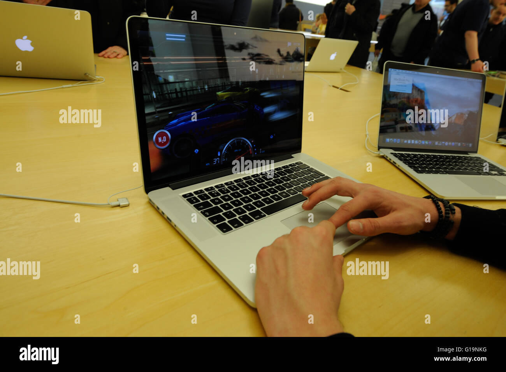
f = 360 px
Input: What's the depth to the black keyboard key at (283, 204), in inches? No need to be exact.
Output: The black keyboard key at (283, 204) sits 24 in from the camera.
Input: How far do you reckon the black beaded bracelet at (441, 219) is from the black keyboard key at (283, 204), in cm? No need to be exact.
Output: Between the black beaded bracelet at (441, 219) and the black keyboard key at (283, 204), the distance is 26 cm.
